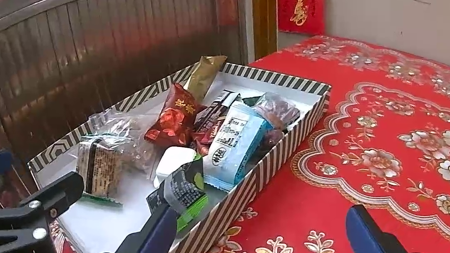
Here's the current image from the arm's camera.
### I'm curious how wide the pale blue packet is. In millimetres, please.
roughly 36 mm

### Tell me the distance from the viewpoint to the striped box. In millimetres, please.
Roughly 169 mm.

